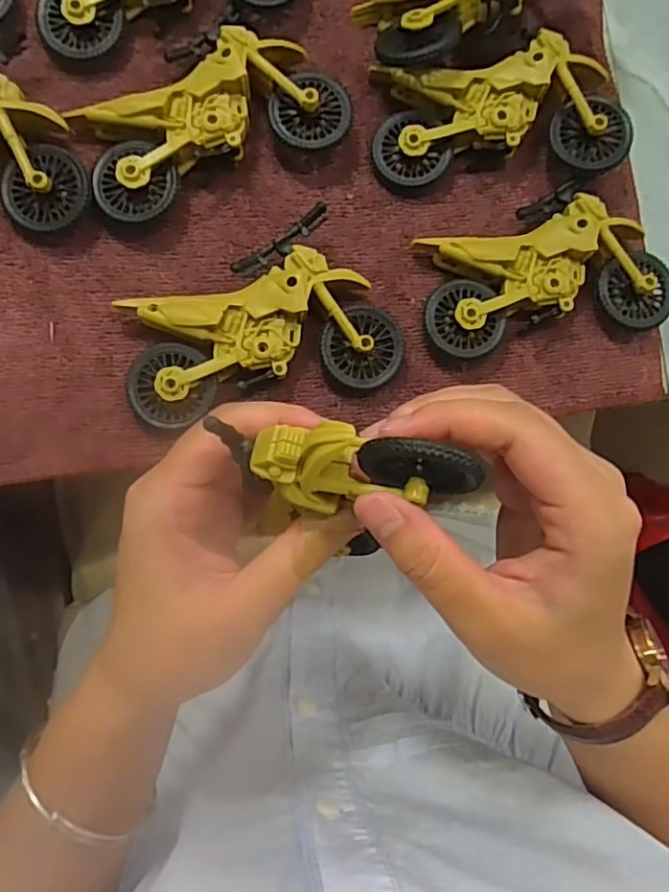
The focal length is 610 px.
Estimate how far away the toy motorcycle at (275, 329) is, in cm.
26.4
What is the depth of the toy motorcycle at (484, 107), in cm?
28.2
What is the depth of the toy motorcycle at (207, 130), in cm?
26.7
